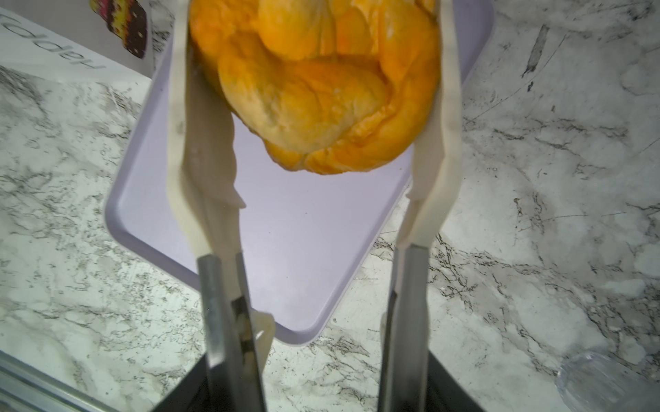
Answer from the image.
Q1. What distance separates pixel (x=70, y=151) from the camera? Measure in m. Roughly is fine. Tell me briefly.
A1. 0.26 metres, roughly.

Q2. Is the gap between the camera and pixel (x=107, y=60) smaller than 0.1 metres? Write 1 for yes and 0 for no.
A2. 0

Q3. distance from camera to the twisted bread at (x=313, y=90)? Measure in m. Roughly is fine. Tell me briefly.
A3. About 0.07 metres.

